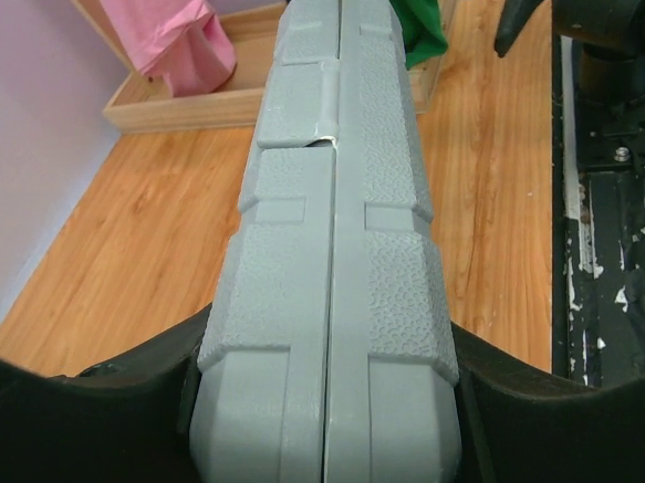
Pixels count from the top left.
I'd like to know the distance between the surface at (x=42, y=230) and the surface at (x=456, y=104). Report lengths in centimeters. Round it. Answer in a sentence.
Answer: In the real scene, the surface at (x=42, y=230) and the surface at (x=456, y=104) are separated by 65 centimeters, point to point.
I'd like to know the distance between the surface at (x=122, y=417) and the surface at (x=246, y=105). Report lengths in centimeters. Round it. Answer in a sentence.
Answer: In the real scene, the surface at (x=122, y=417) and the surface at (x=246, y=105) are separated by 59 centimeters, point to point.
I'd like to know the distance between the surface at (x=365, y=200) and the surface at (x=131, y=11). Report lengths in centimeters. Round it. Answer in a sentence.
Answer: In the real scene, the surface at (x=365, y=200) and the surface at (x=131, y=11) are separated by 51 centimeters, point to point.
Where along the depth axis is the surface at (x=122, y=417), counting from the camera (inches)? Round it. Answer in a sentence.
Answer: From the lens, the surface at (x=122, y=417) is about 3 inches away.
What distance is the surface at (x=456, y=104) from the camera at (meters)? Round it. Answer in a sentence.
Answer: The distance from the camera to the surface at (x=456, y=104) is 0.51 meters.
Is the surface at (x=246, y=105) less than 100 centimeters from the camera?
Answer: yes
